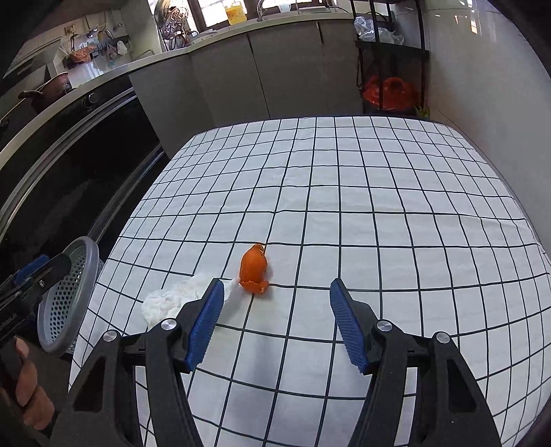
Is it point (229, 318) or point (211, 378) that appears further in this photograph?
point (229, 318)

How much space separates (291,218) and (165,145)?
0.83 meters

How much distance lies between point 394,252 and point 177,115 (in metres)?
1.05

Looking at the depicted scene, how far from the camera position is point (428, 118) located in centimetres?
55.5

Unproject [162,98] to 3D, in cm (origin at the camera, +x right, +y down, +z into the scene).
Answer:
(-51.0, -61.4, 70.1)

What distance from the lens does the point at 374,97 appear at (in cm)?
64.0

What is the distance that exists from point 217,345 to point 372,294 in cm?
14.5

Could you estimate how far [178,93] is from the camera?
2.610 feet

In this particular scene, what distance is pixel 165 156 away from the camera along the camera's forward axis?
79.4cm

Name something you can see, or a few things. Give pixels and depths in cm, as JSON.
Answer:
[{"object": "crumpled white tissue", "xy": [176, 299], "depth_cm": 18.1}, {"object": "orange peel", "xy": [254, 268], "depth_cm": 18.6}]

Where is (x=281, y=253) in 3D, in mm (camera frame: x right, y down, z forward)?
(5, 19, 215)

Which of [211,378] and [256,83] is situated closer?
[211,378]

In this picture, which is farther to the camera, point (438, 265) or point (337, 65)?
point (337, 65)

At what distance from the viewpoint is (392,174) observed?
0.846 feet

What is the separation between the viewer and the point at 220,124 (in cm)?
115.8

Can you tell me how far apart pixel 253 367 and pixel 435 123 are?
1.815 feet

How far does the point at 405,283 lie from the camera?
16.5 centimetres

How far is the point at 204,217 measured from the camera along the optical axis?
27.9 cm
